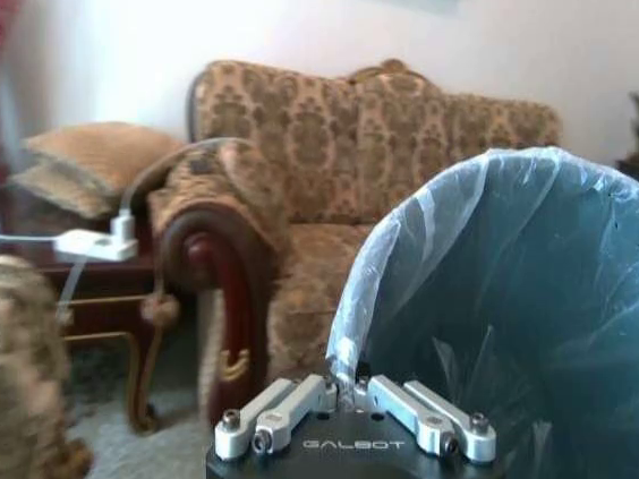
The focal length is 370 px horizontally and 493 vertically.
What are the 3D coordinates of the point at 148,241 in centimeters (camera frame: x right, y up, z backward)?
(-53.5, -0.5, -115.8)

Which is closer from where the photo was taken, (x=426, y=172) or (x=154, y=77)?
(x=154, y=77)

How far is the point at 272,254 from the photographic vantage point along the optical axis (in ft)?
4.052

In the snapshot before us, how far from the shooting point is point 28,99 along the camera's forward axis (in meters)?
1.600

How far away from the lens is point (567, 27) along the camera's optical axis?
2361 mm

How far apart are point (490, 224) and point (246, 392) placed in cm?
105.4

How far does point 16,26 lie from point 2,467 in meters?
1.591

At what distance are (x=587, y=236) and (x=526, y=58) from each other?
2534 mm

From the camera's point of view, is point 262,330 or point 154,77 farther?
point 154,77

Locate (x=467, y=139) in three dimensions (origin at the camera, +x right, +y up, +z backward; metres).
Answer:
(0.792, 0.401, -1.968)

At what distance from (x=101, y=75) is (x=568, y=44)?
2.735 metres

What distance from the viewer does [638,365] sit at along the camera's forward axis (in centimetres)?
21.6

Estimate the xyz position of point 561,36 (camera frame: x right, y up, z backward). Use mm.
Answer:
(1562, 982, -2364)

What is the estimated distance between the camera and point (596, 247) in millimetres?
228

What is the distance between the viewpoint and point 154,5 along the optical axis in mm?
1664

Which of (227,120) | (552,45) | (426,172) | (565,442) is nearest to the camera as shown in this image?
(565,442)

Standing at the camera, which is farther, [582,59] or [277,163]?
[582,59]

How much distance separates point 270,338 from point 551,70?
91.74 inches

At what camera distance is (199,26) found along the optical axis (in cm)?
173.7

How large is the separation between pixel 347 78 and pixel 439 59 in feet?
1.998

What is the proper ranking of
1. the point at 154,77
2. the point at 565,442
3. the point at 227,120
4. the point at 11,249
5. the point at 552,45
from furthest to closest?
the point at 552,45 → the point at 154,77 → the point at 227,120 → the point at 11,249 → the point at 565,442

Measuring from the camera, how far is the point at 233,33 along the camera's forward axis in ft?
5.865

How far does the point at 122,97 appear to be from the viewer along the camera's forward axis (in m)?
1.704
